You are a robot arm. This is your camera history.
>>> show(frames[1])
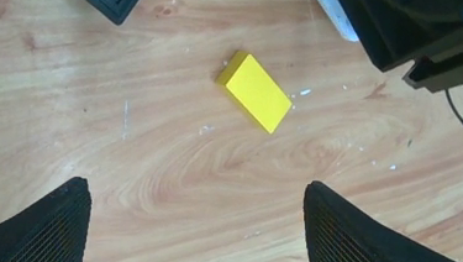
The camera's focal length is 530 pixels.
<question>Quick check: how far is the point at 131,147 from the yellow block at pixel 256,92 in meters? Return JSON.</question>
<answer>{"value_m": 0.082}</answer>
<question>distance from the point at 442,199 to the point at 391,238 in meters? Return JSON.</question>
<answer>{"value_m": 0.431}</answer>
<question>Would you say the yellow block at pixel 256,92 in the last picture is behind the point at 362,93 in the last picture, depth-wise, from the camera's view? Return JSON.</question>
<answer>{"value": false}</answer>
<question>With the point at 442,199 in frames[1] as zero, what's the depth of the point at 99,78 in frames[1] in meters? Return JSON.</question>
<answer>{"value_m": -0.226}</answer>
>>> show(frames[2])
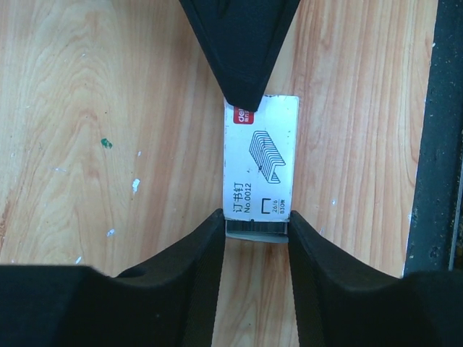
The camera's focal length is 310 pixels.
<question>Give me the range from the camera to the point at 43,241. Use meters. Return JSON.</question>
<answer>{"value_m": 0.161}</answer>
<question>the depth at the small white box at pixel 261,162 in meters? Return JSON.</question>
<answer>{"value_m": 0.133}</answer>
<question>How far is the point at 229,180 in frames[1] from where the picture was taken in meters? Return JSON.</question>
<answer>{"value_m": 0.341}</answer>
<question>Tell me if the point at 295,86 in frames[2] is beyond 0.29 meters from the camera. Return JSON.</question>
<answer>{"value": false}</answer>
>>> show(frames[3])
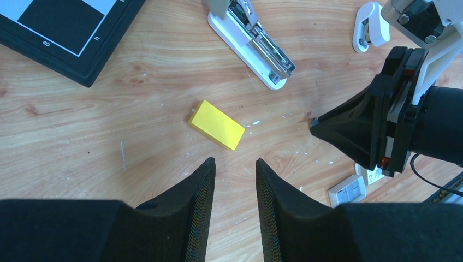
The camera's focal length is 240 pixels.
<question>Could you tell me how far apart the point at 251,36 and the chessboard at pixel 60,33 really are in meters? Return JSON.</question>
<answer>{"value_m": 0.147}</answer>
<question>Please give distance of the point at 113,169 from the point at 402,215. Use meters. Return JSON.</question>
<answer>{"value_m": 0.195}</answer>
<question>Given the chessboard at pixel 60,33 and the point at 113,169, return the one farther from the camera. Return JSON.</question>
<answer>{"value": "point at 113,169"}</answer>
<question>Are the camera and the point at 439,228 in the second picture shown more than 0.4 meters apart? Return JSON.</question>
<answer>{"value": false}</answer>
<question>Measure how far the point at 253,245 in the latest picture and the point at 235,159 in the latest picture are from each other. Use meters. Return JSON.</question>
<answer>{"value_m": 0.093}</answer>
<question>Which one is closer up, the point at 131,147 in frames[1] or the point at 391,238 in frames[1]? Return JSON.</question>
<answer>{"value": "point at 391,238 in frames[1]"}</answer>
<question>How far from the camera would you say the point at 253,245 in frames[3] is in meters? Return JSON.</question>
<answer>{"value_m": 0.246}</answer>
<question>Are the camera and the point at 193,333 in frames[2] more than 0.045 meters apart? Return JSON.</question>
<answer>{"value": true}</answer>
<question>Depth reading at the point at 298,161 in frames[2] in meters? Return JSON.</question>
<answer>{"value_m": 0.152}</answer>
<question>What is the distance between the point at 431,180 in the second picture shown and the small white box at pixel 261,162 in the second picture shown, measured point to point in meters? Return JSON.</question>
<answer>{"value_m": 0.105}</answer>
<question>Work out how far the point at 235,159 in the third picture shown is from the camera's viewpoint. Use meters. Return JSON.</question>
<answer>{"value_m": 0.238}</answer>
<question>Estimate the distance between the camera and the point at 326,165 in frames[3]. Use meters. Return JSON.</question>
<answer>{"value_m": 0.302}</answer>
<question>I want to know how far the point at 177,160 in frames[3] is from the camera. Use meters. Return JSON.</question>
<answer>{"value_m": 0.210}</answer>
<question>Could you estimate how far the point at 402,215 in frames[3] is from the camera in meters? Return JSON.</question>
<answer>{"value_m": 0.033}</answer>
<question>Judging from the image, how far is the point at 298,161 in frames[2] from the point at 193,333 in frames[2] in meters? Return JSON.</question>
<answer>{"value_m": 0.096}</answer>
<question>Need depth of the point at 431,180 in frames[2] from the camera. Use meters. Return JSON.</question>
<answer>{"value_m": 0.166}</answer>
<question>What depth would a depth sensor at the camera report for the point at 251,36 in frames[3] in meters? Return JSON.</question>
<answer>{"value_m": 0.218}</answer>
